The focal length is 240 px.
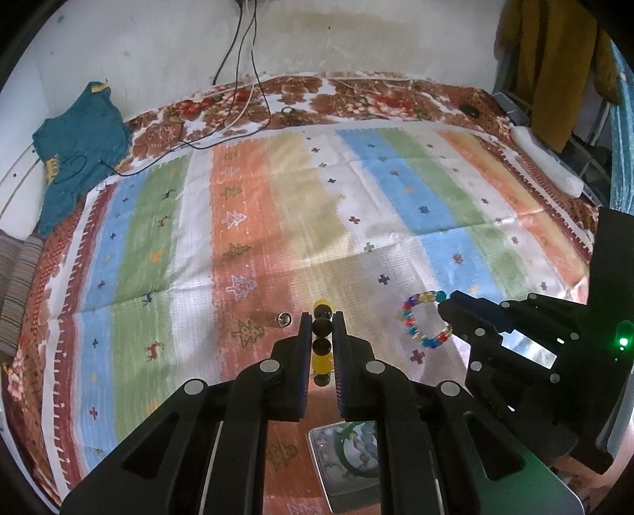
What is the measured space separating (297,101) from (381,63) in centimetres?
43.9

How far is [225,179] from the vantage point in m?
0.444

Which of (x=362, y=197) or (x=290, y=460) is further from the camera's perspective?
(x=362, y=197)

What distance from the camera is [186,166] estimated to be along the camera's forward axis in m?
0.472

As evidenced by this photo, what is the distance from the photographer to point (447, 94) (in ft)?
2.514

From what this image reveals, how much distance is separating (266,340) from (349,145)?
0.471m

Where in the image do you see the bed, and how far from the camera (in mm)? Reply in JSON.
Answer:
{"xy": [356, 190], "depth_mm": 435}

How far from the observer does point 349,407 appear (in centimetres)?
6.3

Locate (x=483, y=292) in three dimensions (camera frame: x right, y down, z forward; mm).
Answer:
(256, 49, 322)

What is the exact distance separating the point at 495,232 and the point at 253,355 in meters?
0.481

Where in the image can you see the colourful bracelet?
[424, 321]

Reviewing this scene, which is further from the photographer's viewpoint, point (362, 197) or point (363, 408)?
point (362, 197)

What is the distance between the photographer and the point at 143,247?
1.132ft

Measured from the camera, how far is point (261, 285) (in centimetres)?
32.1

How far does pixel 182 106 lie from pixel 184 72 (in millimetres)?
144

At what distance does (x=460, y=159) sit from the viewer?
552 millimetres

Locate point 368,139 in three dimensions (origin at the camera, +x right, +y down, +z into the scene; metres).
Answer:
(0.120, -0.311, 0.561)

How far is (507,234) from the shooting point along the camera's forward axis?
0.399 m

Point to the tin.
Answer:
(344,475)

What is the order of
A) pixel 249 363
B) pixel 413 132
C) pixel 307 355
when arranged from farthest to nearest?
pixel 413 132
pixel 249 363
pixel 307 355
